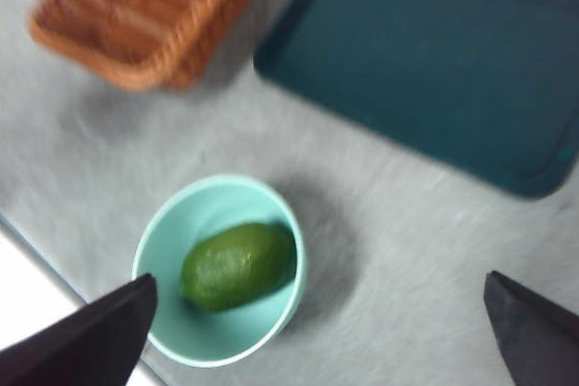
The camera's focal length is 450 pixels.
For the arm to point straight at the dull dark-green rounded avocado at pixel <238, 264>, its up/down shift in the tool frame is 8 cm down.
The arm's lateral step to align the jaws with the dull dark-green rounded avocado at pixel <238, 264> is 5 cm left.
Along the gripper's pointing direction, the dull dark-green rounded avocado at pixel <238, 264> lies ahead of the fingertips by 14 cm.
